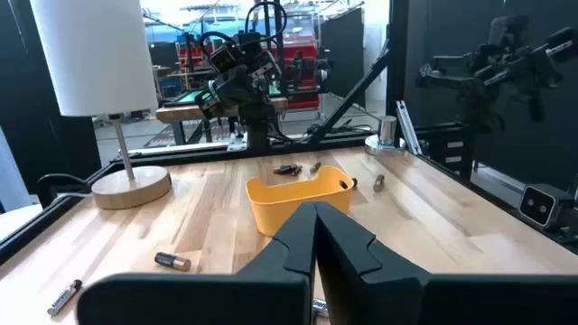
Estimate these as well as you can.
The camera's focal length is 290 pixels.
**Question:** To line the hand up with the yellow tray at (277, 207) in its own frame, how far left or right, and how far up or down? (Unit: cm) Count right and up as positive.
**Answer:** [-2.9, -12.8]

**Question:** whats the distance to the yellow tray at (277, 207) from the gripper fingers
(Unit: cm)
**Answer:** 27.9

